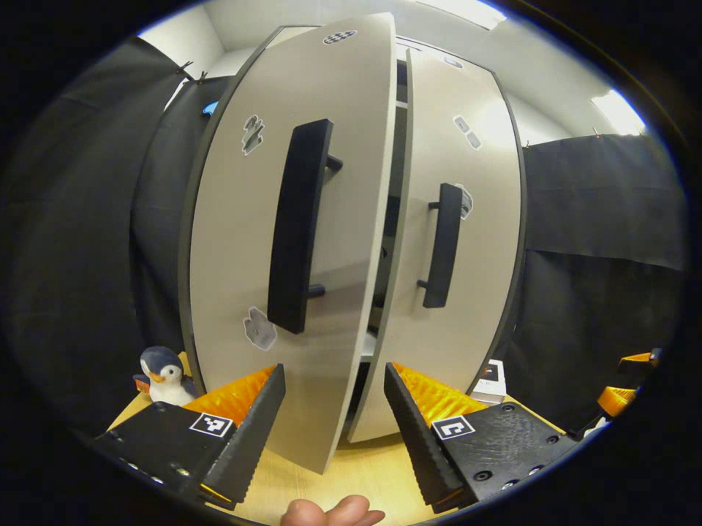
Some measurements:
Which of the two, point <159, 199> or the small penguin toy @ <165, 376>, is further from the camera?
Point <159, 199>
Camera-to-point <507, 183> range?
~27.0cm
Would you say point <178, 158> or point <514, 365> is farther from the camera?
Point <514, 365>
Is point <171, 253> less than 34cm away from where the picture was taken? Yes or no?
No
Next: point <495, 229> or point <461, 402>, which is closer to the camera?
Point <461, 402>
What's the length of the vector from point <495, 229> to the small penguin toy @ <165, 376>?
~65.1cm
